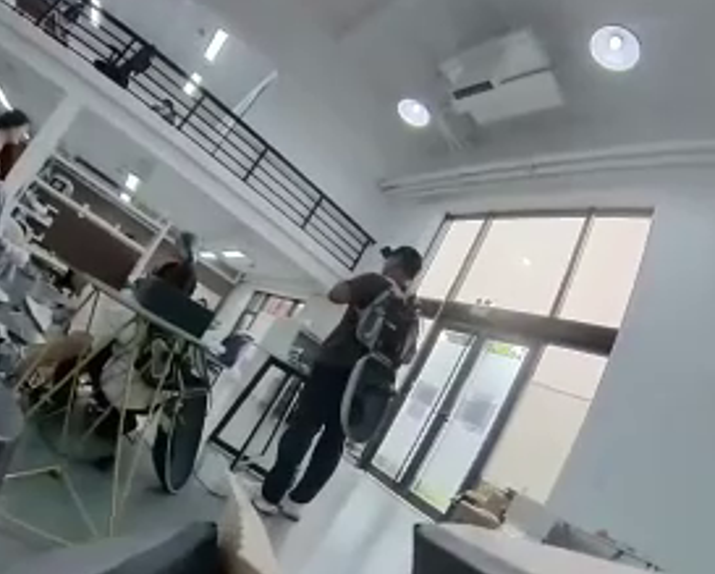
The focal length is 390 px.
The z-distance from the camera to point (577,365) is 381 cm.
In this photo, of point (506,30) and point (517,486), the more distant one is point (506,30).
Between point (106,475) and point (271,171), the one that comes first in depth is point (106,475).
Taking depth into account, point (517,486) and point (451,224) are 446 cm apart.
